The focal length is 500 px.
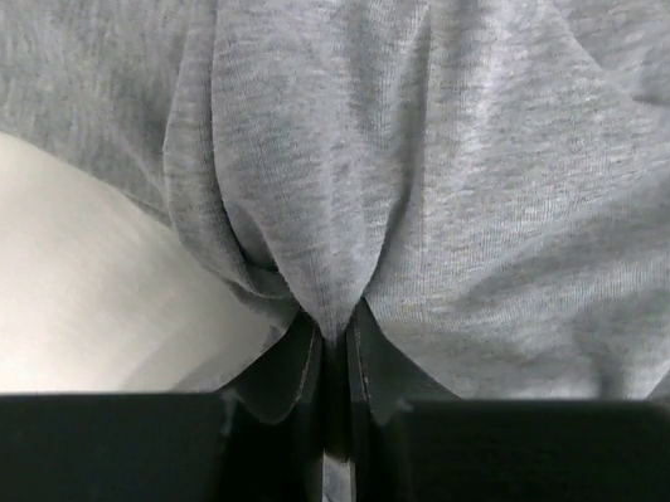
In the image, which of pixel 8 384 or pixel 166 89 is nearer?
pixel 166 89

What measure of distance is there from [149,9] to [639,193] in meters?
0.14

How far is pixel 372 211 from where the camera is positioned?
0.432ft

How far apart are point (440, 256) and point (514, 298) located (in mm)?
25

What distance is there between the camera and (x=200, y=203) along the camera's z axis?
125mm

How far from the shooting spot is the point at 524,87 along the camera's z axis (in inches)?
5.10

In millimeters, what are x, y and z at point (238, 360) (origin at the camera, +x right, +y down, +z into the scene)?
(-30, 35, 157)

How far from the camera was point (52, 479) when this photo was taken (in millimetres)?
31

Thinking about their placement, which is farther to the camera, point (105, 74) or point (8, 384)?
point (8, 384)

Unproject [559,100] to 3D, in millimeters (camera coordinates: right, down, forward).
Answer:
(60, -40, 130)

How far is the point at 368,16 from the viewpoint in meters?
0.12

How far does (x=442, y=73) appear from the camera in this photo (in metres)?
0.13

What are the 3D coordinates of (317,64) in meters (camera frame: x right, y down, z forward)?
(-0.004, -0.047, 0.125)

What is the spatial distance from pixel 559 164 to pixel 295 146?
0.230ft

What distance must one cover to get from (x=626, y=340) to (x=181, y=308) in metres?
0.13

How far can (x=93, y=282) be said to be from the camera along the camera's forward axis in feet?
0.49

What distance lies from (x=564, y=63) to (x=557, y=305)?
0.07 m

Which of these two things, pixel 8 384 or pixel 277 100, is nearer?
pixel 277 100

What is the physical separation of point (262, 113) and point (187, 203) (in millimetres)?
29

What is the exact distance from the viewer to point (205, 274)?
15.0cm

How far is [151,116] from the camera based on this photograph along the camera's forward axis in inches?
5.09
